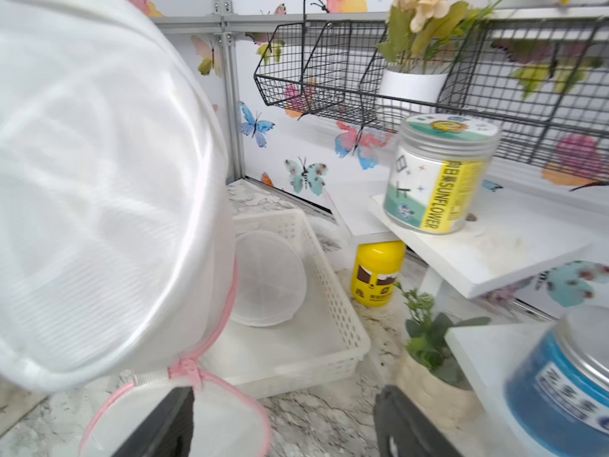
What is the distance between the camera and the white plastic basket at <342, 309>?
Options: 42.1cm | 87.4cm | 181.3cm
42.1cm
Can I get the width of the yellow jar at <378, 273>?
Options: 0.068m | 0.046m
0.068m
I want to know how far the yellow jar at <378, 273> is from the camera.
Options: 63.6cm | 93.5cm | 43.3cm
43.3cm
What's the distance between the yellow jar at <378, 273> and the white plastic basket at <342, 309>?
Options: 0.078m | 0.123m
0.078m
